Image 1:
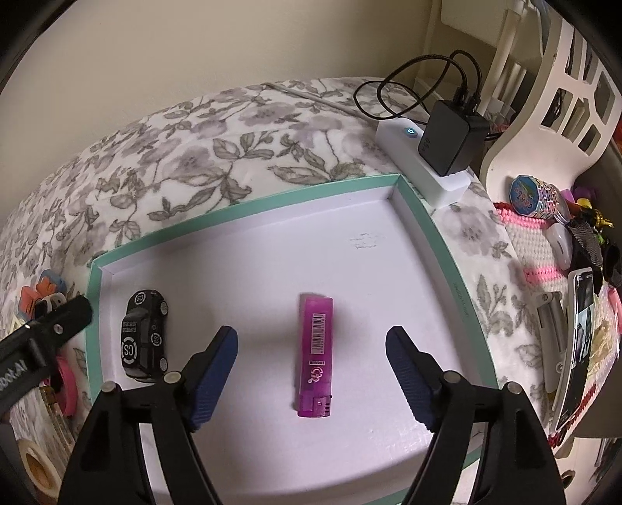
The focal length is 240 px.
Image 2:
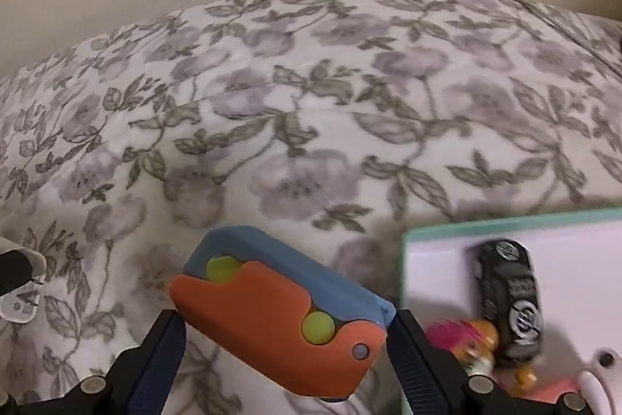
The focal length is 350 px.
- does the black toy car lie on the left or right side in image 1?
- Left
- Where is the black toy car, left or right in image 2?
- Right
